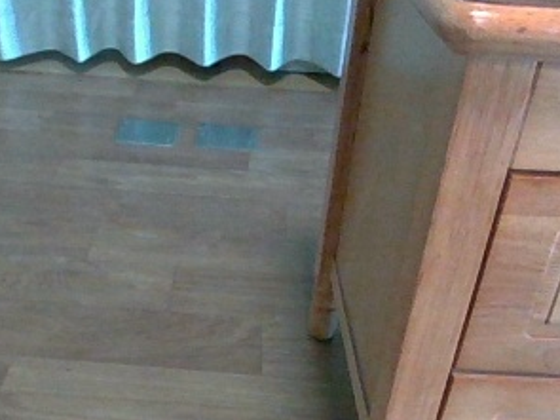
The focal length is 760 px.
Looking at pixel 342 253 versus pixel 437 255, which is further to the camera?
pixel 342 253

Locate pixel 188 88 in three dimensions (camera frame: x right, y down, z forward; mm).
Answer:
(-213, -278, 1770)

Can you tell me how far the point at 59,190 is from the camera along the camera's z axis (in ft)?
4.188

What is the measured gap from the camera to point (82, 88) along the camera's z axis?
171.5 cm

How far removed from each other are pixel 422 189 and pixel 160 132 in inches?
43.78

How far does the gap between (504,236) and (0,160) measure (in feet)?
3.631

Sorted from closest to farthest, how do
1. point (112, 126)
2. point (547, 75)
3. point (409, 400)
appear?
point (547, 75) < point (409, 400) < point (112, 126)

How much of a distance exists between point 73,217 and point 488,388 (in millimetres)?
832

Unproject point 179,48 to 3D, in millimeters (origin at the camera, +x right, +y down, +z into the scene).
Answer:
(-247, -389, 1866)

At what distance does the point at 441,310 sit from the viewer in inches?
19.33

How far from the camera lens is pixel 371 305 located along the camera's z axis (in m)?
0.667

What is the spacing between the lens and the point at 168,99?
1.701 m

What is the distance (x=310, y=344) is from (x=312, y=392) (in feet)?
0.294

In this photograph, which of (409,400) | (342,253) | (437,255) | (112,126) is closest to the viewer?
(437,255)

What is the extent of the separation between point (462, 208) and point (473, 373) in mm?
133

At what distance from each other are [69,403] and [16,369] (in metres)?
0.092

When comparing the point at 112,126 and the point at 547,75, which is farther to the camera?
the point at 112,126

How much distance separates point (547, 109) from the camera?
0.430 meters

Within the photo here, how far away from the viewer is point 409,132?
0.544 metres

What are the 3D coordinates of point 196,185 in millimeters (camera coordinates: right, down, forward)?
(-149, -42, 1345)

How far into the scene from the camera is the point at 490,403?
1.759 feet

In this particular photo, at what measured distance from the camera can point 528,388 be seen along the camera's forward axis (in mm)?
531
